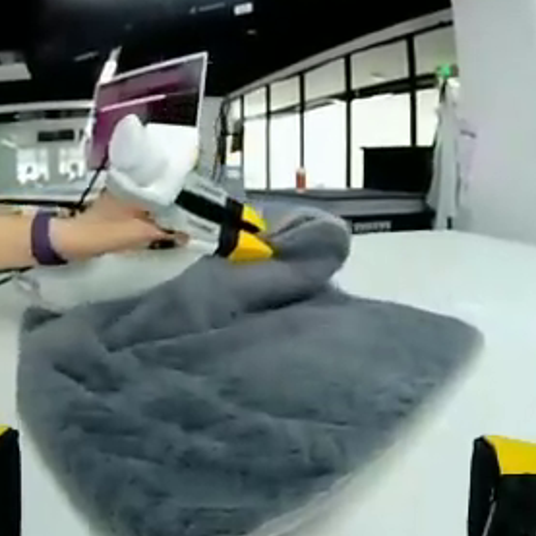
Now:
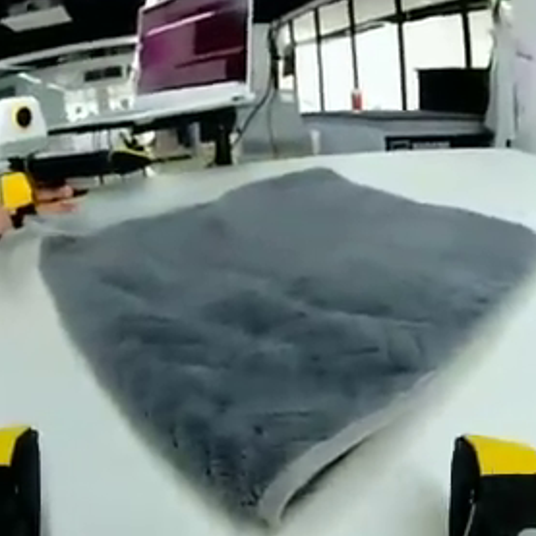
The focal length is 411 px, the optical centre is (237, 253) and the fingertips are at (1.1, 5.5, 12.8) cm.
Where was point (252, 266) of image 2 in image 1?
[191, 364]
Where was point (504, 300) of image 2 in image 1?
[429, 399]
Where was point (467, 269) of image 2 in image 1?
[396, 368]
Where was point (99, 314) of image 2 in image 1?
[49, 399]
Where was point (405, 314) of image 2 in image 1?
[331, 417]
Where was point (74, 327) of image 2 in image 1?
[25, 410]
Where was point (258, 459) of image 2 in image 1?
out of view
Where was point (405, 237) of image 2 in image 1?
[338, 334]
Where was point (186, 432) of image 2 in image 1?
[122, 520]
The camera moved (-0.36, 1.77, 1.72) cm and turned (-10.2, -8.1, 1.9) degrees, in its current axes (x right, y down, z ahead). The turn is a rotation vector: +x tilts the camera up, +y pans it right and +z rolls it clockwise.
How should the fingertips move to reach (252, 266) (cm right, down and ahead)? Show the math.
Same point in image 1: (191, 364)
Lens distortion: too large to triangulate
Estimated depth: about 27.8 cm
Right of the camera = (x - centre x) * depth / focal length = (252 - 237) * 27.8 / 411 = 1.0 cm
Down from the camera = (y - centre y) * depth / focal length = (266 - 253) * 27.8 / 411 = 0.9 cm
From the fingertips = (right, down, depth) - fingertips = (1.0, 0.9, 27.8) - (1.1, 5.5, 12.8) = (-0.1, -4.6, 15.0) cm
Would the fingertips close on that exact spot? no
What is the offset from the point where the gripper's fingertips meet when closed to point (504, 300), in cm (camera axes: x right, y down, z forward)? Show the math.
Same point in image 1: (429, 399)
Lens distortion: too large to triangulate
Estimated depth: about 20.6 cm
Right of the camera: about 15.8 cm
Down from the camera: about 2.8 cm
From the fingertips = (right, down, depth) - fingertips = (15.8, 2.8, 20.6) - (1.1, 5.5, 12.8) = (14.7, -2.7, 7.8) cm
Would the fingertips close on that exact spot? no
